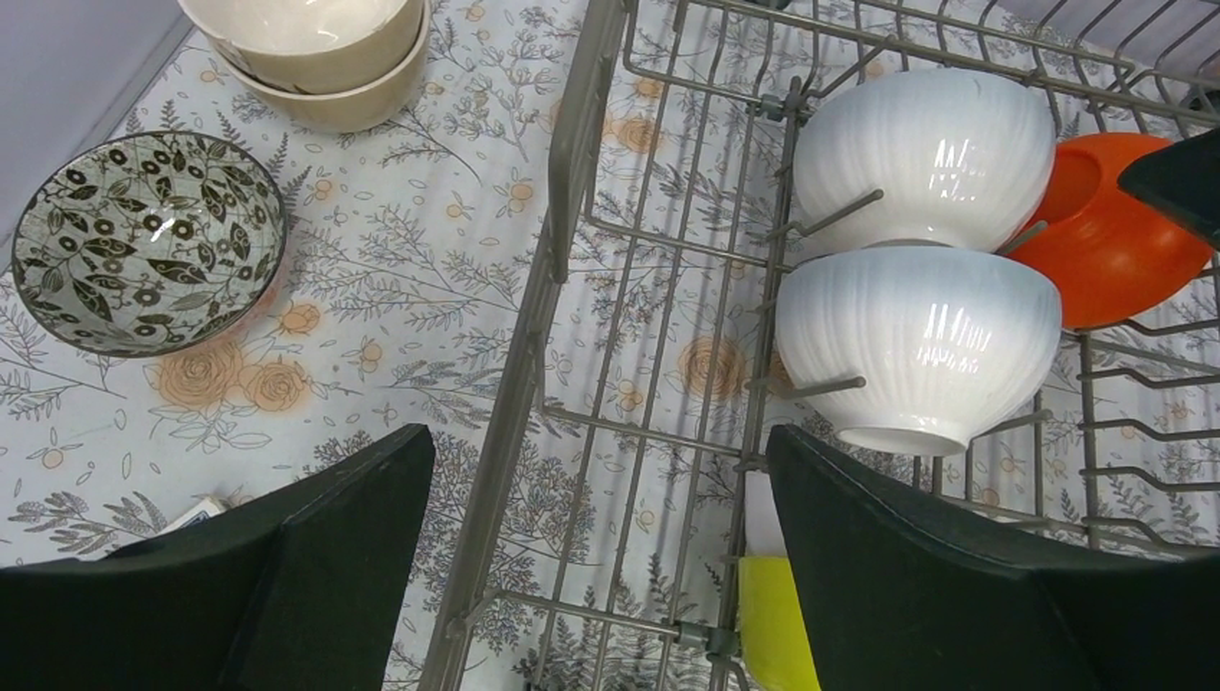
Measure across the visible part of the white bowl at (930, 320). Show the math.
Physical size: about 10.9 cm
Edges: (777, 340), (1052, 359)
Apparent size = sqrt((1052 - 777)^2 + (359 - 340)^2) = 276 px
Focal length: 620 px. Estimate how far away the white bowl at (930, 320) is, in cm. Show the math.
Depth = focal length * physical size / apparent size = 620 * 10.9 / 276 = 24.5 cm
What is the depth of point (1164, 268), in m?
0.29
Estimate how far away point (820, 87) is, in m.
0.43
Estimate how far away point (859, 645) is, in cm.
9.8
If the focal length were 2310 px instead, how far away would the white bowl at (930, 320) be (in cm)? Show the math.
Depth = focal length * physical size / apparent size = 2310 * 10.9 / 276 = 91.2 cm
